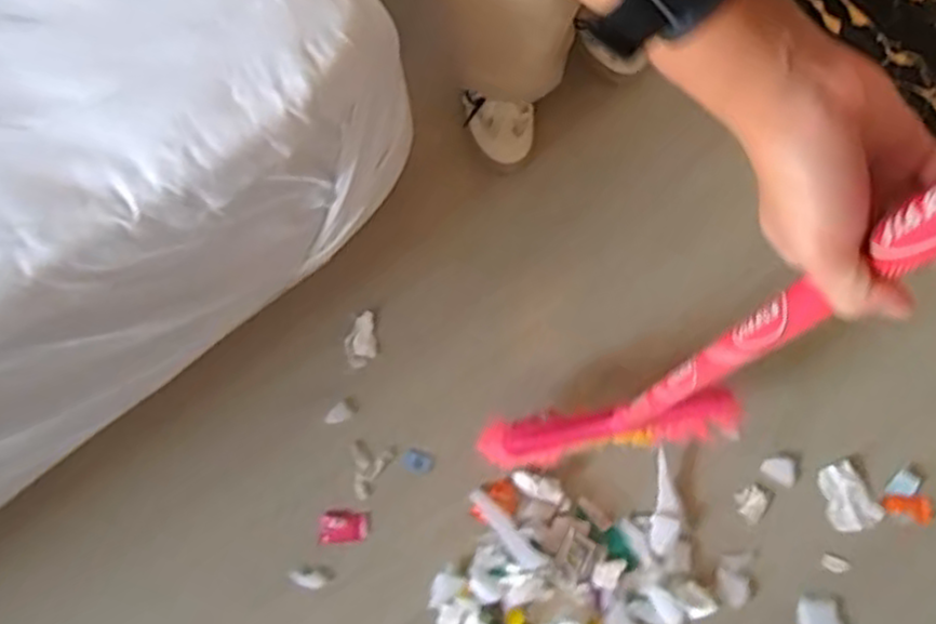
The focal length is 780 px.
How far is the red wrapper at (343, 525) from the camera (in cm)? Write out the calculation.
Edge pixels: (317, 527), (369, 527)
Physical size ≈ 6.8 cm
Apparent size = 369 − 317 = 52 px
Depth = focal length × physical size / apparent size = 780 × 6.8 / 52 = 102.0 cm
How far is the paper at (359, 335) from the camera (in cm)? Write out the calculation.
Edge pixels: (359, 314), (363, 366)
Physical size ≈ 7.2 cm
Apparent size = √((363 − 359)² + (366 − 314)²) = 52 px
Depth = focal length × physical size / apparent size = 780 × 7.2 / 52 = 108.0 cm
